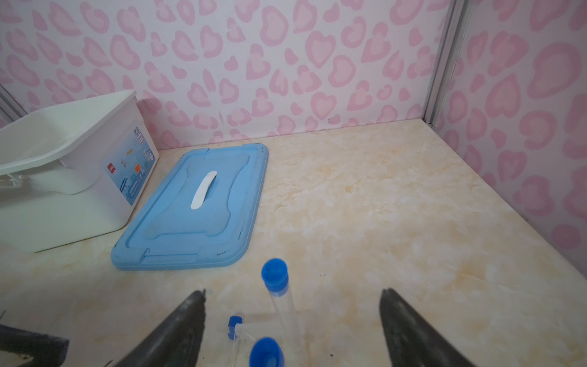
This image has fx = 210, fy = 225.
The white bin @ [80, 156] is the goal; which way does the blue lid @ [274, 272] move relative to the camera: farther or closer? farther
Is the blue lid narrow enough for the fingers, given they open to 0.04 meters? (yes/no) yes
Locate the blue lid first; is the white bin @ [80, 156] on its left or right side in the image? left
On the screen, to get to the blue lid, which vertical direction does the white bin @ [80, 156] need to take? down
